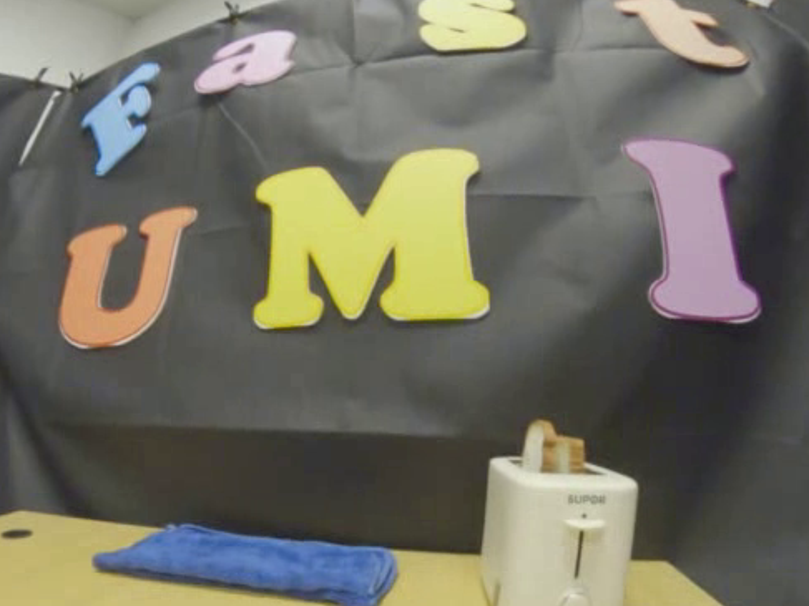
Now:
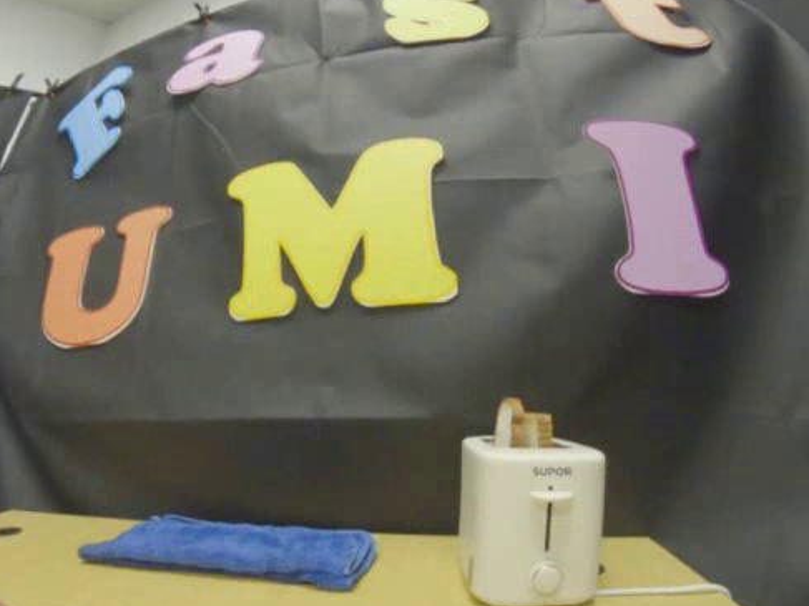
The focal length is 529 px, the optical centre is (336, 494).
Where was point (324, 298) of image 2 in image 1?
[352, 308]
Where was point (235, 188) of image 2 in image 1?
[263, 192]
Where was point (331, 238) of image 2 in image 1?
[361, 247]
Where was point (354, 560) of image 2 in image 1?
[377, 579]
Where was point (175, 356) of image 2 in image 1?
[196, 361]
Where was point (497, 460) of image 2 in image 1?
[530, 486]
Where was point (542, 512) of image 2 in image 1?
[574, 539]
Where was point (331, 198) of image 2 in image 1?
[362, 206]
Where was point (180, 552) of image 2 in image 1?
[199, 564]
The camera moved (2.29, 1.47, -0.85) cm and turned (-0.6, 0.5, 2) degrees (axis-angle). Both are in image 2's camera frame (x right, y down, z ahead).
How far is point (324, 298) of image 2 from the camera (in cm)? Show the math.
Match in image 1: (352, 308)
Lens distortion: too large to triangulate
Depth by eye ≈ 72.4 cm
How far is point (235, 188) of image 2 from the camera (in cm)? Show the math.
Match in image 1: (263, 192)
Lens distortion: too large to triangulate
Depth by eye ≈ 75.4 cm
